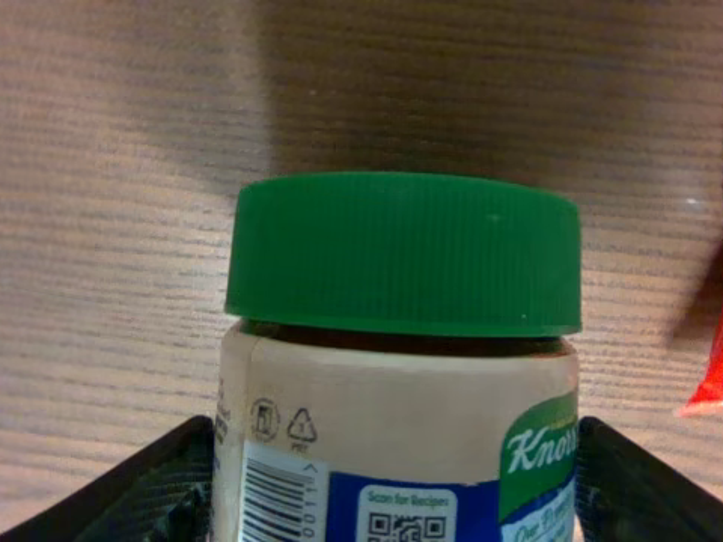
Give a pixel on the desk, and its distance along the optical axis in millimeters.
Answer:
(54, 181), 132 millimeters

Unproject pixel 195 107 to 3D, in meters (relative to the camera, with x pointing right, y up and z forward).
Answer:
(-0.041, 0.040, 0.123)

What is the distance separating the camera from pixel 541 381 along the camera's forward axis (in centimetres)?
7.1

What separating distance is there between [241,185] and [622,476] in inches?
4.15

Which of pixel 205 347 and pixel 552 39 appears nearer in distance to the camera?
pixel 552 39

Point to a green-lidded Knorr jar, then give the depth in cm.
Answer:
(399, 362), 6.6 cm

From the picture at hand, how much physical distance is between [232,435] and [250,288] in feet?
0.075

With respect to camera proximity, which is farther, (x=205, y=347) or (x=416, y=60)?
(x=205, y=347)

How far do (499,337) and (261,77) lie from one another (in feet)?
0.282

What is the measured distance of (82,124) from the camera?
0.414 feet

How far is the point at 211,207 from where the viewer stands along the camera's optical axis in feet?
0.431

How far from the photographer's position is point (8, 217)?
5.38 inches

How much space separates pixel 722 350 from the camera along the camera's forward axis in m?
0.116

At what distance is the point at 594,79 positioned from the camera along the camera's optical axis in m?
0.113

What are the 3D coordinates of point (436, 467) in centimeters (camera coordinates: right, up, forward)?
(1.0, -2.6, 6.5)

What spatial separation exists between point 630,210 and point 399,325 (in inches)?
3.55

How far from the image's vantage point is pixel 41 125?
0.416 ft

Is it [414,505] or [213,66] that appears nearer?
[414,505]

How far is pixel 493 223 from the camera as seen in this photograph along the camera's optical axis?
0.068 m
